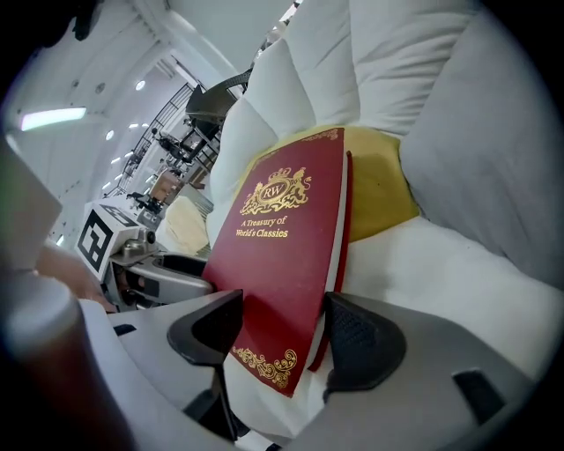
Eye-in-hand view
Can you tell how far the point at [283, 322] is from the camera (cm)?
About 7.8 cm.
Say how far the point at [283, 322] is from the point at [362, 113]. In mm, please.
About 340 mm.
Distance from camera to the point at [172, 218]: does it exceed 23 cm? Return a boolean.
True
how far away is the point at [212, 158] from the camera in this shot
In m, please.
About 2.169 m.
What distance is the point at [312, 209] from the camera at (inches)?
About 4.1 in.
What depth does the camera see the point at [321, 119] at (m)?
About 0.274 m.
